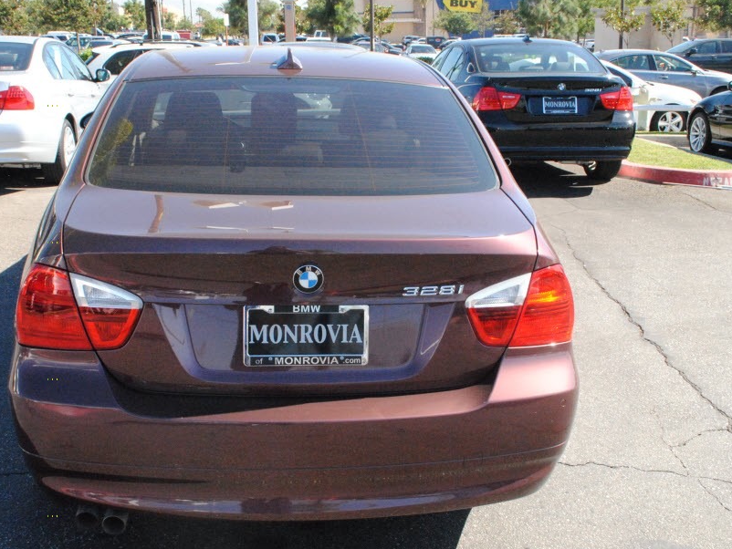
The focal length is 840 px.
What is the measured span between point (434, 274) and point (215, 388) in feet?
2.31

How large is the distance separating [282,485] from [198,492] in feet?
0.79

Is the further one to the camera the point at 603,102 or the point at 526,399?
the point at 603,102

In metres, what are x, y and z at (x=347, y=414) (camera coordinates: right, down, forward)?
(-0.05, 0.40, 2.39)

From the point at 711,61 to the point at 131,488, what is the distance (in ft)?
99.9

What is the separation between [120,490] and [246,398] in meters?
0.45

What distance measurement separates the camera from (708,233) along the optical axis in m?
7.66

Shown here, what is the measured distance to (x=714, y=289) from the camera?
6033mm

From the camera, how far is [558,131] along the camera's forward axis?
8739 millimetres

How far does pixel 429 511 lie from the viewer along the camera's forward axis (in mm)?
2513

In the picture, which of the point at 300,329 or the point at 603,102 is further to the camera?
the point at 603,102

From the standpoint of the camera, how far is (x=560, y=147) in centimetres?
882

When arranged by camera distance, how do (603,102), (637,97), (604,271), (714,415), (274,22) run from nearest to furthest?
1. (714,415)
2. (604,271)
3. (603,102)
4. (637,97)
5. (274,22)

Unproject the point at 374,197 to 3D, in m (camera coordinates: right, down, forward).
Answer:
(0.03, -0.25, 2.70)

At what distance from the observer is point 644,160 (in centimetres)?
1099

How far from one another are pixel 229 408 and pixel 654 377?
2.88 meters

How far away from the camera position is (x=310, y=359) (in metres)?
2.41

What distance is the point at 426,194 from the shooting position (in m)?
2.76

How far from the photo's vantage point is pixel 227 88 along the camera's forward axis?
10.7 ft

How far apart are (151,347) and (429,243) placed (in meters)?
0.84

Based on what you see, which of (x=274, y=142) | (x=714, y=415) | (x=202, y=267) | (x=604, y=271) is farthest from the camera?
(x=604, y=271)

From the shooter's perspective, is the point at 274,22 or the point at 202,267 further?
the point at 274,22

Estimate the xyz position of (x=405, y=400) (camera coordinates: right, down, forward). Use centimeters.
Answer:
(11, 37, 245)
